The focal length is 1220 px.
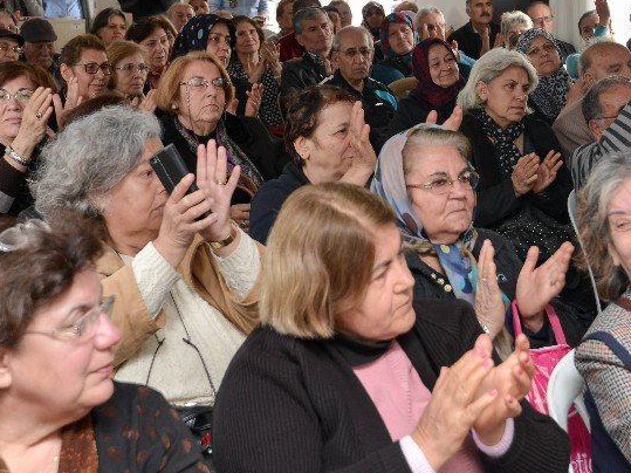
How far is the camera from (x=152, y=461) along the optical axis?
1.74 metres

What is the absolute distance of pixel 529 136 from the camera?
4.48m

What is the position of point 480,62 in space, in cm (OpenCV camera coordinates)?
(62, -65, 454)

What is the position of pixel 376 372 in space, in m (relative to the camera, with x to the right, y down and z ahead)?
(0.10, 0.21, 1.92)

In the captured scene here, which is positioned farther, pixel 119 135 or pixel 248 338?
pixel 119 135

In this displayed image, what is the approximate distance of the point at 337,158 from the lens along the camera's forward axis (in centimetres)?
360

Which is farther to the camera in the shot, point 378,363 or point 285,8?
point 285,8

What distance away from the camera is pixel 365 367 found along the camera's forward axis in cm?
192

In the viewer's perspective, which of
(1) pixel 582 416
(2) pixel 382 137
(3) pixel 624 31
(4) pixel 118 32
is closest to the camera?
(1) pixel 582 416

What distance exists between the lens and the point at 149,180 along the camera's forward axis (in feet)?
8.60

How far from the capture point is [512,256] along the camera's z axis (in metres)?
3.13

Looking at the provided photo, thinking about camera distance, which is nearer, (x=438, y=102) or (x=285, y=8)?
(x=438, y=102)

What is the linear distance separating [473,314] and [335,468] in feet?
1.42

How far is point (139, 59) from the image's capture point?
5434mm

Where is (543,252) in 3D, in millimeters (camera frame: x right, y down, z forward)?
(753, 53, 3995)

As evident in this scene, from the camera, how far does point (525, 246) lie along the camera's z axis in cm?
399

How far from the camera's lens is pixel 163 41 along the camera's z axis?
673 cm

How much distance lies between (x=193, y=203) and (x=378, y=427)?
0.63 metres

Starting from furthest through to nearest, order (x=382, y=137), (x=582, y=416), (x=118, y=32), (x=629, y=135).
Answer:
(x=118, y=32) > (x=382, y=137) > (x=629, y=135) > (x=582, y=416)

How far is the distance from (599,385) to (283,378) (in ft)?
1.86

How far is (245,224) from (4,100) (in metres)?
0.89

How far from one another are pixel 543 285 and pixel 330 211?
0.96 m

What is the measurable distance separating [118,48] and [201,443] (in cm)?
344
